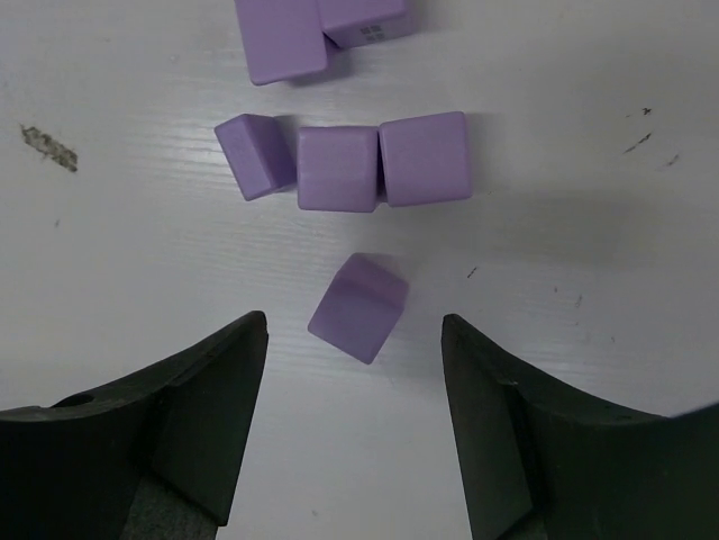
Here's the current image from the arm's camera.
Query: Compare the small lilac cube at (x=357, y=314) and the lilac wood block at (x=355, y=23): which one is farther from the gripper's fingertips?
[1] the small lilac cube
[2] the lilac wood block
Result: 2
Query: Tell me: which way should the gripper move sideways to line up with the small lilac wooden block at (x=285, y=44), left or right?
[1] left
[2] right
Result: 1
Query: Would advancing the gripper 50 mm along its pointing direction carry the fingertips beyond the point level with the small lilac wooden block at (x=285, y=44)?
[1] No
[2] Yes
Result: 1
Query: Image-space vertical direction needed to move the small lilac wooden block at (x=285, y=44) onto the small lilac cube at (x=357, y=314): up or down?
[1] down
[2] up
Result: 1
